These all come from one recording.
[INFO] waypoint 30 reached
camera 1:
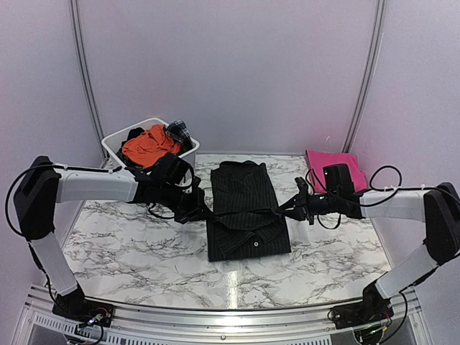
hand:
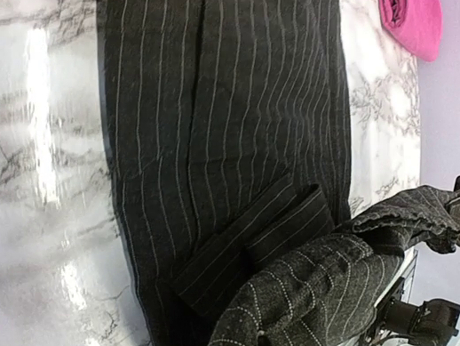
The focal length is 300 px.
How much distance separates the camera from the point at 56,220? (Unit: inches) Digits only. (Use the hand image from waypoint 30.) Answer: 5.2
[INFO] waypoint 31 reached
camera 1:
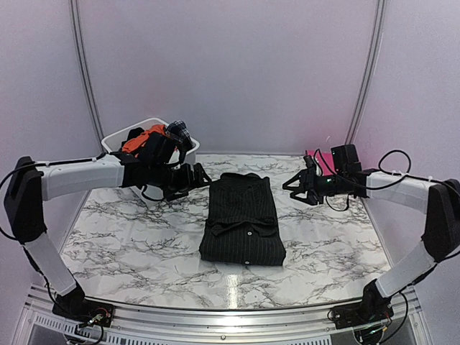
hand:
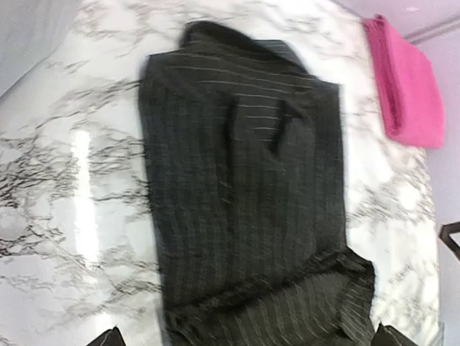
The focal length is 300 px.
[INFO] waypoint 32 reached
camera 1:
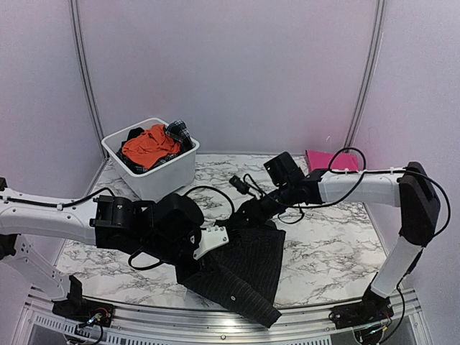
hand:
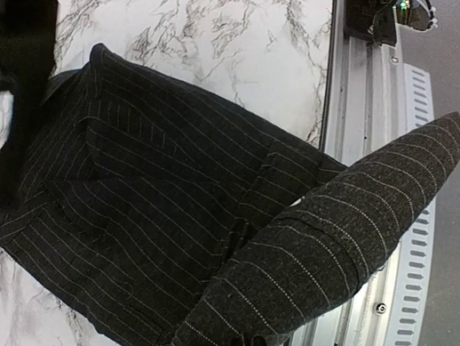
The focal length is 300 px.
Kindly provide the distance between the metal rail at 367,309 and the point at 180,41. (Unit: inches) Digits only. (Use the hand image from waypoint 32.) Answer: 13.1
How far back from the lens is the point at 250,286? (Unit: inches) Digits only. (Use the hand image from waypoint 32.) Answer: 3.8
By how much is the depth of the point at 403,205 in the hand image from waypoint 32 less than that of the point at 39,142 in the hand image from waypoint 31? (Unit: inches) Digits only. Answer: 3.1
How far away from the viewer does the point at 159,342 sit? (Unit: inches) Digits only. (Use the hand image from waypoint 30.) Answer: 6.4
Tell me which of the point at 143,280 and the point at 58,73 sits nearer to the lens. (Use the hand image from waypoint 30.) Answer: point at 58,73
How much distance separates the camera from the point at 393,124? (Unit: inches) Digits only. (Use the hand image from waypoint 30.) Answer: 16.0
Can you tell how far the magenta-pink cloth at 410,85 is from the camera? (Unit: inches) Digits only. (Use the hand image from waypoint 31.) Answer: 18.5
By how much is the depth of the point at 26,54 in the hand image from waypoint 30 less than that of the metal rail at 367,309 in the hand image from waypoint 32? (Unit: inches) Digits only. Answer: 4.2
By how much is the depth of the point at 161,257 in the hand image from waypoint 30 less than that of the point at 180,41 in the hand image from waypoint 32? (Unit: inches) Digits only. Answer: 6.0
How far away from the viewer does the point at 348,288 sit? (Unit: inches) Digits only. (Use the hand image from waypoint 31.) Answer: 10.6
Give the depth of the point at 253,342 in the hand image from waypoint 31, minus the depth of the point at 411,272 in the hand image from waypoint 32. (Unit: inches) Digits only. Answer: -1.3
